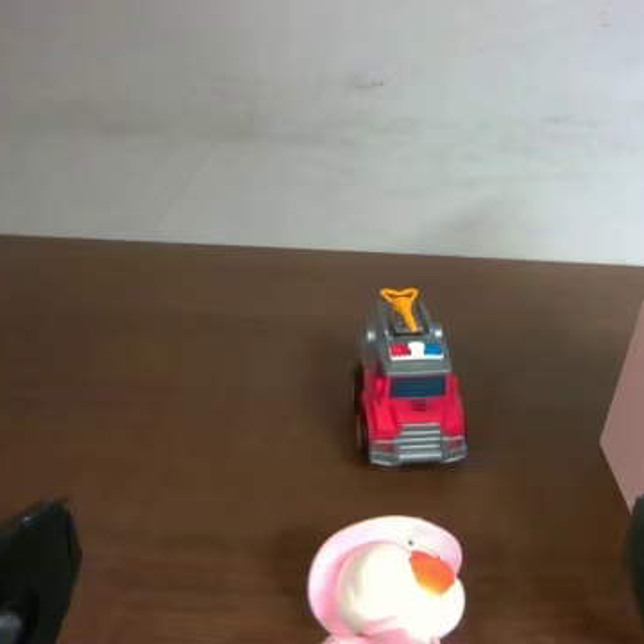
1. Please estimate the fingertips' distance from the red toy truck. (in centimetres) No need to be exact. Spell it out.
Twenty-four centimetres
